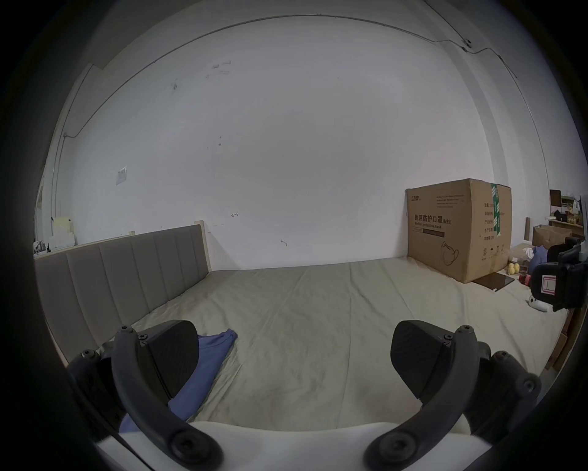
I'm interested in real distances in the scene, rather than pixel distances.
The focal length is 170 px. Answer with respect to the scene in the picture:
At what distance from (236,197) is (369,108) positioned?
119.2 centimetres

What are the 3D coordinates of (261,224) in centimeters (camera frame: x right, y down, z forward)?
(-22.4, -8.2, 116.2)

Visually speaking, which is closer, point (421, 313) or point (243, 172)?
point (421, 313)

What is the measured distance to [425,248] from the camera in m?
0.90

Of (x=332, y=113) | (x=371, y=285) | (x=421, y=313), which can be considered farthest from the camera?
(x=332, y=113)

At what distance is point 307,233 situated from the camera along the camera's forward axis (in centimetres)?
115.6

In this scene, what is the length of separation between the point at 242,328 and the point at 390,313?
499 millimetres

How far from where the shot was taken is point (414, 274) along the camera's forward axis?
0.77 m

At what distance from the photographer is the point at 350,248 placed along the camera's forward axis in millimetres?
1156

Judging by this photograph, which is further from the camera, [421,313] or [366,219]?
[366,219]

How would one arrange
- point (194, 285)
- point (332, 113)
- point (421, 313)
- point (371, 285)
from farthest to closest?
point (332, 113) → point (194, 285) → point (371, 285) → point (421, 313)

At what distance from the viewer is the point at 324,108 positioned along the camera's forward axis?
40.22 inches

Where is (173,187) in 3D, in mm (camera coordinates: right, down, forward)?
(-973, -390, 1151)

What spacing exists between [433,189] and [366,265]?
2.055 ft

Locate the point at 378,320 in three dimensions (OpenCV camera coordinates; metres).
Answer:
(0.271, 0.273, 0.476)

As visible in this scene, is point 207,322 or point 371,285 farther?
point 371,285

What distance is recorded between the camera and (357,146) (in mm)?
1054

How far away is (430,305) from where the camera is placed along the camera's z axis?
0.48 metres

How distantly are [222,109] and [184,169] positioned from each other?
562mm

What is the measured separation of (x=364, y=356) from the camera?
1.122ft

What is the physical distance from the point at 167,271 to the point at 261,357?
68.0 centimetres

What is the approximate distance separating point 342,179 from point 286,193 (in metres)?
0.39

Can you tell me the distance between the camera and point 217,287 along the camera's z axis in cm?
86.6
